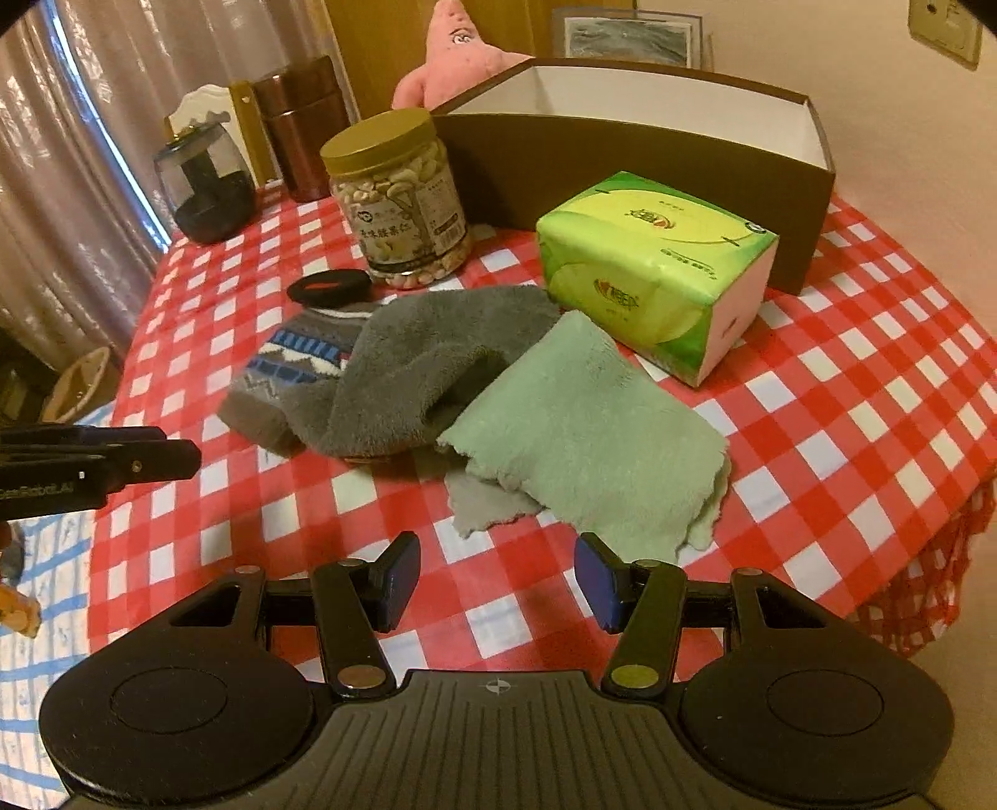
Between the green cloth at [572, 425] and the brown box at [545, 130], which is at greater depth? The brown box
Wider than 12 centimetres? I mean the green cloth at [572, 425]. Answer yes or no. No
